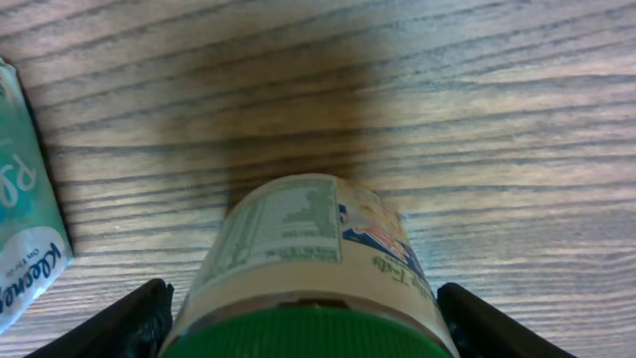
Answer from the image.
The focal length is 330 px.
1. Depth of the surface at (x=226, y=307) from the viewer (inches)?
About 2.4 inches
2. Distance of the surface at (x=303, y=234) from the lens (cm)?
About 7.6 centimeters
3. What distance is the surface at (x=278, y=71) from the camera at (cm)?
About 9.9 centimeters
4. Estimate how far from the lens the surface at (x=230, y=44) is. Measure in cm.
About 9.6 centimeters
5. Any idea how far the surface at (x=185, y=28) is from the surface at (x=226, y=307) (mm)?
About 78 millimeters
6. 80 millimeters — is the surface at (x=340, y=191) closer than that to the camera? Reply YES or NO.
NO
